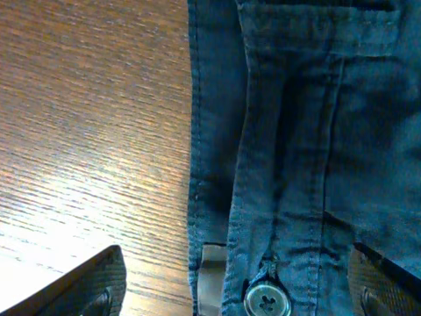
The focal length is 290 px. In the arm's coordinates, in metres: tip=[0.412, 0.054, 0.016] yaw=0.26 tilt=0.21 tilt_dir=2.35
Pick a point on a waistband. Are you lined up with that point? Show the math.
Waistband: pixel (325, 31)
Going straight down, the gripper lands at: (241, 231)
Offset right in the picture ≈ 0.026 m
Offset up in the picture ≈ 0.073 m
Picture right, in the arm's axes = (cos(yaw), sin(yaw)) = (cos(0.26), sin(0.26)) = (0.966, 0.257)
Picture up, in the arm's axes = (-sin(yaw), cos(yaw)) = (-0.257, 0.966)
Move = offset right × picture right + offset up × picture up = 0.026 × (0.966, 0.257) + 0.073 × (-0.257, 0.966) = (0.006, 0.077) m
Goal = tip + move = (0.412, 0.054) + (0.006, 0.077) = (0.418, 0.131) m
Length of the move = √(0.006² + 0.077²) = 0.077 m
Lined up (within 0.02 m)? 0.077 ≥ 0.02, so no
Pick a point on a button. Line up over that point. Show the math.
Button: pixel (263, 299)
Going straight down, the gripper lands at: (241, 231)
Offset right in the picture ≈ 0.010 m
Offset up in the picture ≈ -0.031 m
Picture right, in the arm's axes = (cos(yaw), sin(yaw)) = (cos(0.26), sin(0.26)) = (0.966, 0.257)
Picture up, in the arm's axes = (-sin(yaw), cos(yaw)) = (-0.257, 0.966)
Move = offset right × picture right + offset up × picture up = 0.010 × (0.966, 0.257) + (-0.031) × (-0.257, 0.966) = (0.018, -0.027) m
Goal = tip + move = (0.412, 0.054) + (0.018, -0.027) = (0.430, 0.027) m
Length of the move = √(0.018² + (-0.027)²) = 0.032 m
Already lined up (within 0.02 m)? 0.032 ≥ 0.02, so no
